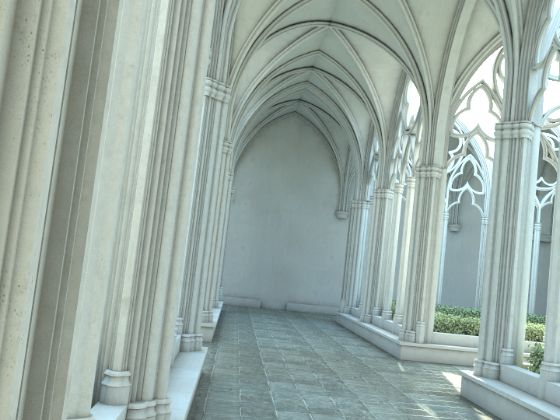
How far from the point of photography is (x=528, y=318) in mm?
22029

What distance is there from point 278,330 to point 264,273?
9063 millimetres

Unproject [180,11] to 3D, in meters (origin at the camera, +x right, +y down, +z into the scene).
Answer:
(-0.71, -1.42, 4.99)

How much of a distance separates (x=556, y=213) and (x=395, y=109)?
10.9 metres

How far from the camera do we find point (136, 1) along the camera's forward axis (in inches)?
137

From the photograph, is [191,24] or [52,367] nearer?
[52,367]

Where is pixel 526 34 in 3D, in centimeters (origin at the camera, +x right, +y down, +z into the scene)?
(364, -259, 994)

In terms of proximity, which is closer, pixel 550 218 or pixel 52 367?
pixel 52 367

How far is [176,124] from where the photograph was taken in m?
4.99

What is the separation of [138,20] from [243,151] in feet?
77.8

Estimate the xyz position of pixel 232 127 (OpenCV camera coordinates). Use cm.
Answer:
(-130, -226, 1893)

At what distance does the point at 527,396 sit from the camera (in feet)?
27.1

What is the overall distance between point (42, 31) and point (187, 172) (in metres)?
3.85

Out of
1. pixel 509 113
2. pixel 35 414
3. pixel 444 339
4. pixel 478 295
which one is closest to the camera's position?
pixel 35 414

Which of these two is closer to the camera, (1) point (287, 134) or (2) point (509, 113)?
(2) point (509, 113)

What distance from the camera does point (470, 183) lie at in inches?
1089

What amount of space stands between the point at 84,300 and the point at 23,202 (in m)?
2.17

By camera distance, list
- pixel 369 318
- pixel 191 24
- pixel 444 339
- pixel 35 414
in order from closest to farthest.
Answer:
pixel 35 414 < pixel 191 24 < pixel 444 339 < pixel 369 318

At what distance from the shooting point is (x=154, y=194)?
4832mm

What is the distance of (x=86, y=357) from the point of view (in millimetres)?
3321

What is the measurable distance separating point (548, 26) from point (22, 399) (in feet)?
33.2

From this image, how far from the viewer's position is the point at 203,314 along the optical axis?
13.9m

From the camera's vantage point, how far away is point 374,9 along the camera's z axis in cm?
1484
